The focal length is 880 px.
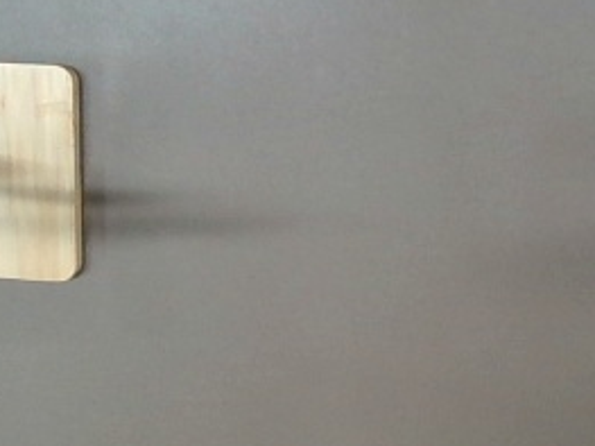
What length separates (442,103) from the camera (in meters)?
0.62

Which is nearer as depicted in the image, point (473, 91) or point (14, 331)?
point (473, 91)

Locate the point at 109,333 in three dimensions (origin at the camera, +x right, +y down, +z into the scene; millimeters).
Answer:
(-141, 84, 690)

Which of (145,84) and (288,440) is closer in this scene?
(145,84)

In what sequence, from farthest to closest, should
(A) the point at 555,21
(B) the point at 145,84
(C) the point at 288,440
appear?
(C) the point at 288,440, (B) the point at 145,84, (A) the point at 555,21

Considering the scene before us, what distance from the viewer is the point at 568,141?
61.0cm

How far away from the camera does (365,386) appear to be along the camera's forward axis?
26.36 inches

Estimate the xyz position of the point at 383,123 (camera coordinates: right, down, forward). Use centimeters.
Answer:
(6.3, -7.2, 62.6)

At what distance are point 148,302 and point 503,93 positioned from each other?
30.6cm

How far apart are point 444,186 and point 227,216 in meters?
0.16

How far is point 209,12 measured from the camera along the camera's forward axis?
2.058 feet

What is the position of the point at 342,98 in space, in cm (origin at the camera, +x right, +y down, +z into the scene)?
(3.3, -8.9, 62.7)

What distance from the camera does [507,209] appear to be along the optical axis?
0.63 meters

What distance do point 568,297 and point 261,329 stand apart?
23.1 centimetres

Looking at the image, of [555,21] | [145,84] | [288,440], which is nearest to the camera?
[555,21]

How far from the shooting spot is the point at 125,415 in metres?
0.70

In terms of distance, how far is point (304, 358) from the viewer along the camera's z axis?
26.45 inches

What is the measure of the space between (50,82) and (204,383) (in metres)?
0.25

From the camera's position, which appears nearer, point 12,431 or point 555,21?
point 555,21

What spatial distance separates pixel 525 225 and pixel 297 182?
0.556 ft

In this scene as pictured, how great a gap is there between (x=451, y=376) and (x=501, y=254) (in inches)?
4.01

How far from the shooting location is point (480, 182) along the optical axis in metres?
0.62

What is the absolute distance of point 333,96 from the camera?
0.63 metres
